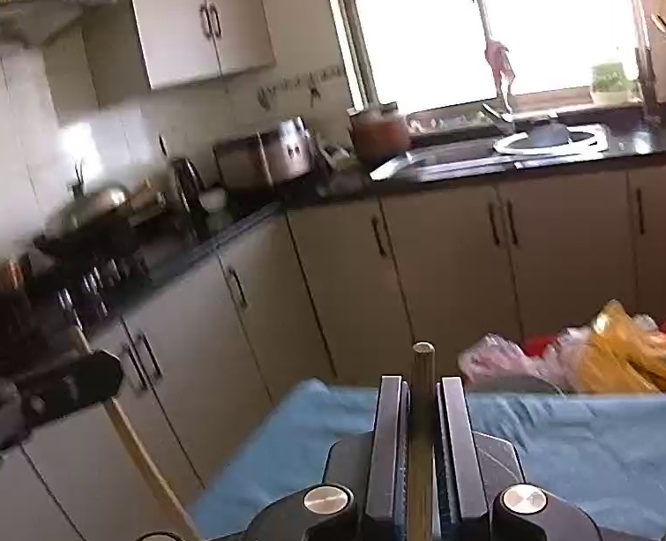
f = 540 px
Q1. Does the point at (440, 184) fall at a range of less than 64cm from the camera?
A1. No.

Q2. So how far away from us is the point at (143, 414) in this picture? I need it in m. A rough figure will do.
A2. Roughly 1.25m.

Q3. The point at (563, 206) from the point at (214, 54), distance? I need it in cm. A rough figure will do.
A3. Roughly 134cm.

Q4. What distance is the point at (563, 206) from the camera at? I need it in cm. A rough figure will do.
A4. Roughly 137cm.

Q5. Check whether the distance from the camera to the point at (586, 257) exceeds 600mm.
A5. Yes.

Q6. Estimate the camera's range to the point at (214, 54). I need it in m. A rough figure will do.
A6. Roughly 1.88m.

